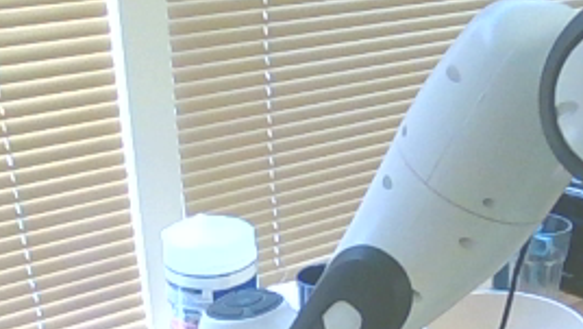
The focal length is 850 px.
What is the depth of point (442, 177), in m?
0.507
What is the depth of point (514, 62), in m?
0.466
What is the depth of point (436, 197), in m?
0.517
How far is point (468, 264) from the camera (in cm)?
53.3
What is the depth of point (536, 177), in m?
0.493
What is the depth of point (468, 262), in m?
0.532
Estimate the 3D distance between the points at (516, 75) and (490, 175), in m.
0.058
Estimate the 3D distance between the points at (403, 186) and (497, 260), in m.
0.077
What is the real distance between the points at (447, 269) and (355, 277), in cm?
5.7
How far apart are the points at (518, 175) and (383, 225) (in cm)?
8.9
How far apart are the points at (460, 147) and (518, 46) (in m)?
0.063
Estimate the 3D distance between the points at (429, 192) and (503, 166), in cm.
4.8
